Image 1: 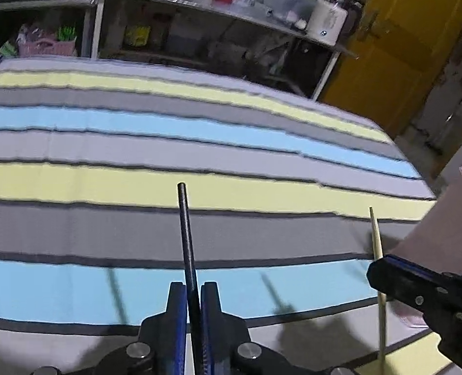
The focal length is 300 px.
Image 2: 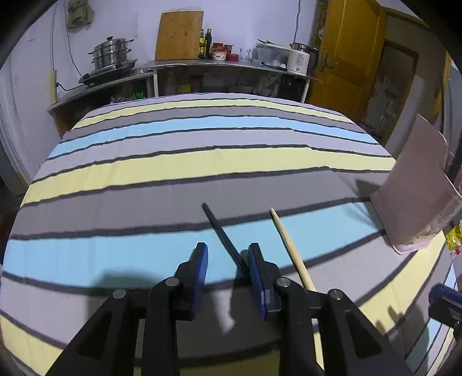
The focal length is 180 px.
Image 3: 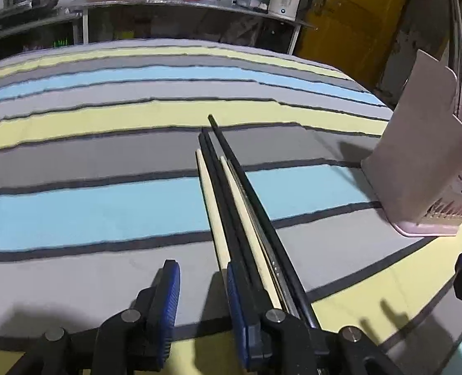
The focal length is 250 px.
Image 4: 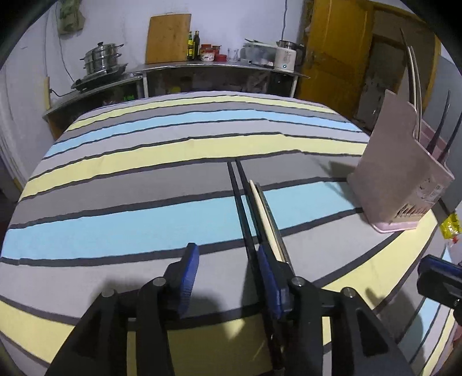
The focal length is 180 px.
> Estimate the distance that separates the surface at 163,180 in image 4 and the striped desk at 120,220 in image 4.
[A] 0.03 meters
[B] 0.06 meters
[B]
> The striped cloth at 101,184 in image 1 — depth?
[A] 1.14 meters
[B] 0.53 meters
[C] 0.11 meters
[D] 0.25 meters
[D]
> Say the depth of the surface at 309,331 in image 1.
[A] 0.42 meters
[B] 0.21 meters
[B]
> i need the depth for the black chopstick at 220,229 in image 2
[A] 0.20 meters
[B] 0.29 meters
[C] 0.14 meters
[C]
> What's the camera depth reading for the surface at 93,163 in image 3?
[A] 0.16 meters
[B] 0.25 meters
[A]
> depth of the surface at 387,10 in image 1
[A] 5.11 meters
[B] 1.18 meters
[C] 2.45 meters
[B]
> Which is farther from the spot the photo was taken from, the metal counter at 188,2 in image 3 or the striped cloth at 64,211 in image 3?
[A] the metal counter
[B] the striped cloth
[A]
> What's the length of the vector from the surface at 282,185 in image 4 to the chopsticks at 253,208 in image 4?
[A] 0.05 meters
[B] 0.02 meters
[A]
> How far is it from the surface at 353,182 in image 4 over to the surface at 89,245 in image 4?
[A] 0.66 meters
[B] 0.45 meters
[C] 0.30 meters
[C]
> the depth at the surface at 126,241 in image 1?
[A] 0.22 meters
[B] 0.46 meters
[A]
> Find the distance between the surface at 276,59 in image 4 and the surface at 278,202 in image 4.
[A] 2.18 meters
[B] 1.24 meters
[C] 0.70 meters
[B]
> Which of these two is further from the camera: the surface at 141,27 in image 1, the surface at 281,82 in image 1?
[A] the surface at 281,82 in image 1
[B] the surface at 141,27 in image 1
[A]
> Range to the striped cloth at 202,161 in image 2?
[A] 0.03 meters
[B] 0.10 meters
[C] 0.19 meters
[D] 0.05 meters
[C]
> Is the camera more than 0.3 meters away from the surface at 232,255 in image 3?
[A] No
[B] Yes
[A]
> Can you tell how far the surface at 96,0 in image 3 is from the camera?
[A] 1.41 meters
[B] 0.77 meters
[B]
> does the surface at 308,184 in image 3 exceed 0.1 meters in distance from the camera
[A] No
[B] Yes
[B]
